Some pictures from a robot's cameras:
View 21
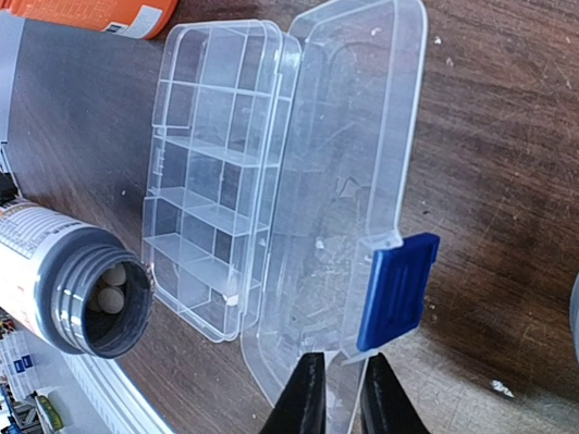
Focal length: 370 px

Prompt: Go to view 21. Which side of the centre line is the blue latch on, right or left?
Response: Right

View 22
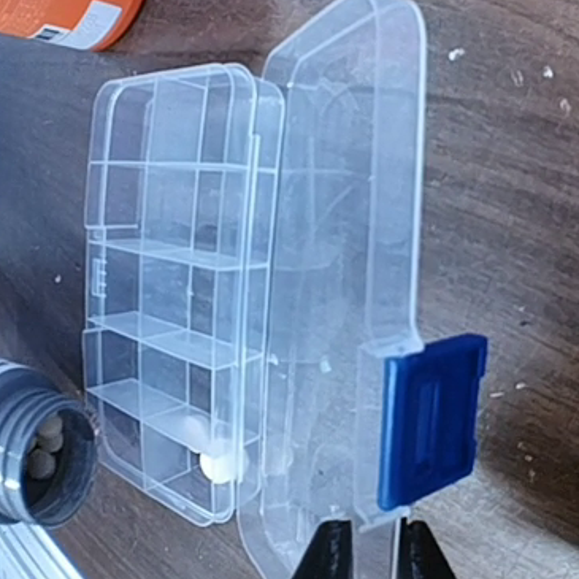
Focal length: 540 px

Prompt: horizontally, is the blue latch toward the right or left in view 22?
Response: Right

